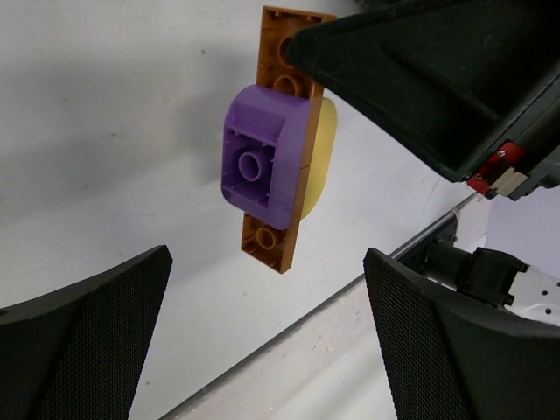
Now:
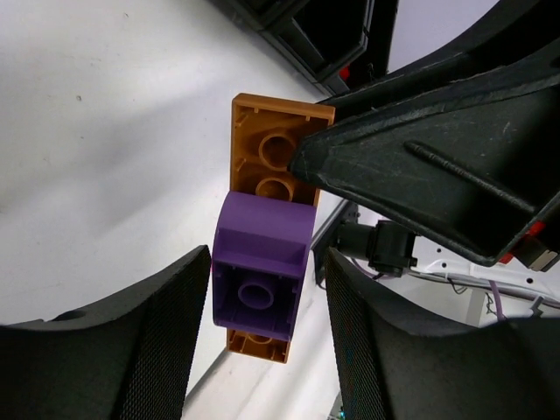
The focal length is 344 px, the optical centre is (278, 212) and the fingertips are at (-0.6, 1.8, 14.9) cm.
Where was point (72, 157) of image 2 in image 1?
[186, 104]
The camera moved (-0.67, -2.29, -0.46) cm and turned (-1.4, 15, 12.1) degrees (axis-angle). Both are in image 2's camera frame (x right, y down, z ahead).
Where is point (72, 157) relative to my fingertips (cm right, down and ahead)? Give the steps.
In image 1: (186, 104)
Lens distortion: small
With the camera's turn undone = (186, 104) rotated by (1.4, -15, -12.1) degrees = (53, 116)
Shift in y = 116 - 157 = -41 px
Pixels from centre = 116 - 212 = -96 px
Depth = (focal length * move down - pixels from centre * move ahead) / shift = (344 * (-2.29) - (-96) * (-0.46)) / (-41) = (-787.76 - 44.16) / (-41) = -831.92 / (-41) = 20.3 cm
Right of the camera ≈ -12.4 cm
Down from the camera ≈ -3.2 cm
From the fingertips = (right, down, depth) - fingertips = (-12.4, -3.2, 20.3) - (-0.6, 1.8, 14.9) = (-11.8, -5.0, 5.4) cm
Between the fingers? no
